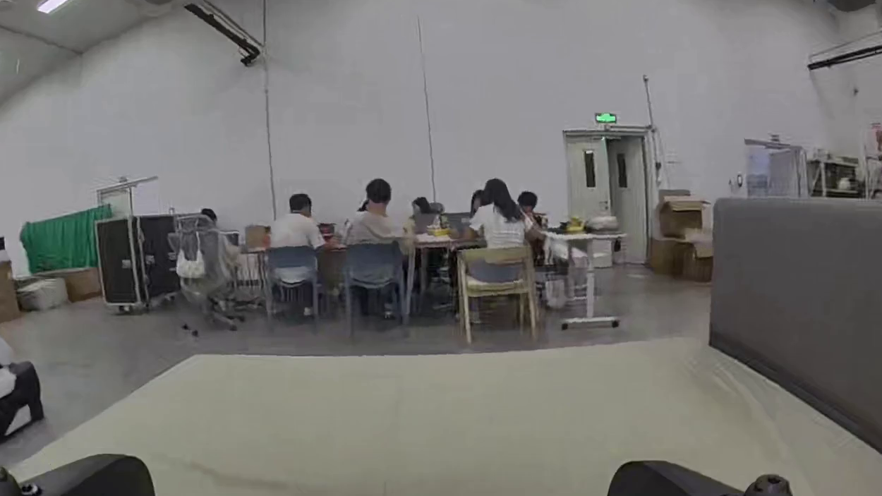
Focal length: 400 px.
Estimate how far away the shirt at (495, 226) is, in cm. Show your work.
True span ≈ 42.9 cm
Edge pixels: (470, 220), (524, 234)
Apparent span = √((524 - 470)² + (234 - 220)²) = 56 px
Depth = focal length · true span / apparent span = 400 · 42.9 / 56 = 306.4 cm
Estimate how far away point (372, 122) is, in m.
5.85
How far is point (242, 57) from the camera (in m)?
5.96
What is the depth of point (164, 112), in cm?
631.5
